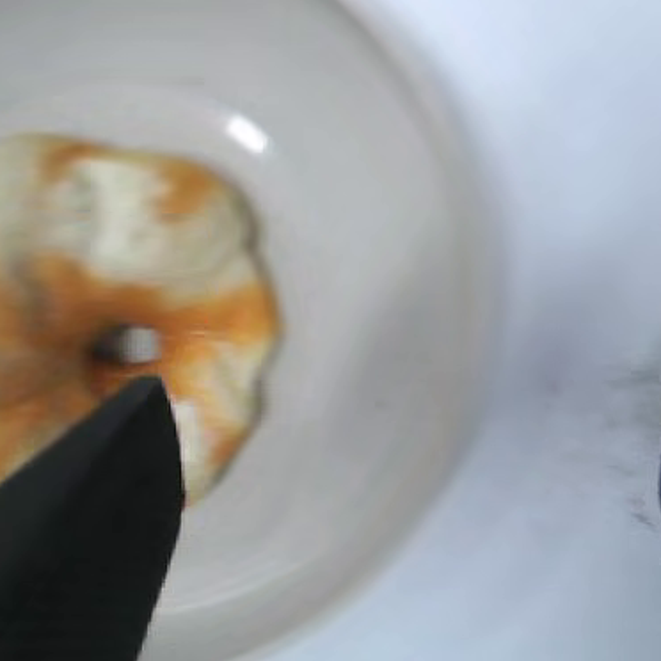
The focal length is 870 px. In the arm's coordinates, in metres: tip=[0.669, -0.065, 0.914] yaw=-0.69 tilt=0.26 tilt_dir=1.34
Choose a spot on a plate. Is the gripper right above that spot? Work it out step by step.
Plate: pixel (416, 242)
Going straight down, the gripper lands at: (468, 280)
Offset right in the image ≈ -0.013 m
Offset up in the image ≈ 0.010 m
Image right, in the arm's axes = (cos(yaw), sin(yaw)) = (cos(-0.69), sin(-0.69)) = (0.771, -0.637)
Image up, in the arm's axes = (-sin(yaw), cos(yaw)) = (0.637, 0.771)
Move = offset right × image right + offset up × image up = -0.013 × (0.771, -0.637) + 0.010 × (0.637, 0.771) = (-0.004, 0.016) m
New position = tip + move = (0.669, -0.065) + (-0.004, 0.016) = (0.665, -0.049) m
Distance to move = √((-0.004)² + 0.016²) = 0.016 m
Lined up (within 0.02 m)? 0.016 < 0.02, so yes
